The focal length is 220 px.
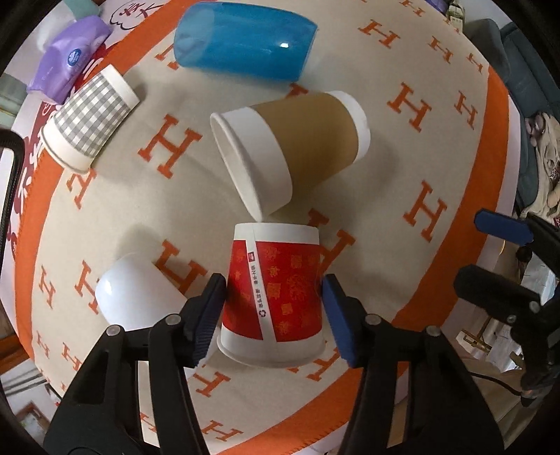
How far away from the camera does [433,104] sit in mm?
171

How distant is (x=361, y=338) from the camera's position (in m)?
0.070

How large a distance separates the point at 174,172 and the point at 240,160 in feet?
0.330

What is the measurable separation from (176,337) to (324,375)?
17.3cm

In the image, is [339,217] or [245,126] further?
[339,217]

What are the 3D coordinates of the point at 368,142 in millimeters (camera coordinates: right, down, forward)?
(61, -51, 124)

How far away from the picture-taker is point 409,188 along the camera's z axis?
0.171m

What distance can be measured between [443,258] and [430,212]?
0.175 ft

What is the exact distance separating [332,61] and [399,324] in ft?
0.897

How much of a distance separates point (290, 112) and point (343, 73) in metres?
0.123

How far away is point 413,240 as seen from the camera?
0.172 meters

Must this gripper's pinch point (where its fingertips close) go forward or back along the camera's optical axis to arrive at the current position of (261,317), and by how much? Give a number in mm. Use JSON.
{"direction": "back", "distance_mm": 27}

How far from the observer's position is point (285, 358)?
0.098m

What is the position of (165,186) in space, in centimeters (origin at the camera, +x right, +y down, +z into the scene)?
(-9.3, -2.9, 16.4)

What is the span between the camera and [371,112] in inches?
6.65

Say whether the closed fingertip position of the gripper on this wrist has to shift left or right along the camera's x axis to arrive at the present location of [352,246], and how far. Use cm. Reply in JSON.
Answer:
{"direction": "right", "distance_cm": 6.4}

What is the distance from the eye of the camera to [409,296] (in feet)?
0.566

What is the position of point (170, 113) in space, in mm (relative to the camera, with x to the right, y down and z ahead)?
(-95, -99, 163)

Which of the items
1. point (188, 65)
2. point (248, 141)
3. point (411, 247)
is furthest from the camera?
point (411, 247)

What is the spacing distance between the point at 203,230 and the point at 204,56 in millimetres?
143

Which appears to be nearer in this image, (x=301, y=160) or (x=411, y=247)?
(x=301, y=160)

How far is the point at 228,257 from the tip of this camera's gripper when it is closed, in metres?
0.051

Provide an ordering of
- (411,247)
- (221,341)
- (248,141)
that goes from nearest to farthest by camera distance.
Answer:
(248,141) → (221,341) → (411,247)

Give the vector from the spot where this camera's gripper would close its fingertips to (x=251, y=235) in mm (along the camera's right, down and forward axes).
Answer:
(-13, -27, -14)

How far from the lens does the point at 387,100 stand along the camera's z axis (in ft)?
0.556

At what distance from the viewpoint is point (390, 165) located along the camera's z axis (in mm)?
170

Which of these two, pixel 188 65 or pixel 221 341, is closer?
pixel 221 341
